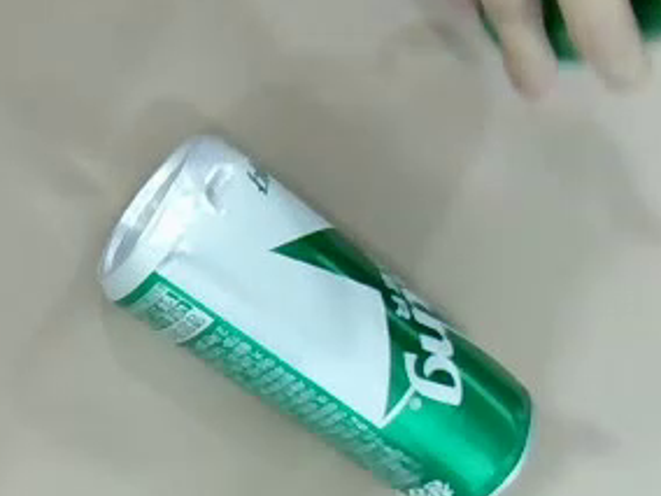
Give me the range from the camera to the spot at pixel 643,441.
Answer: It's 347 mm away.
Give me the range from the camera to the spot at pixel 126,124.
Answer: It's 242 mm away.
Give me the range from the camera to the spot at pixel 103,19.
Answer: It's 240 mm away.
Give me the range from the camera to the spot at pixel 364,485.
Answer: It's 278 mm away.
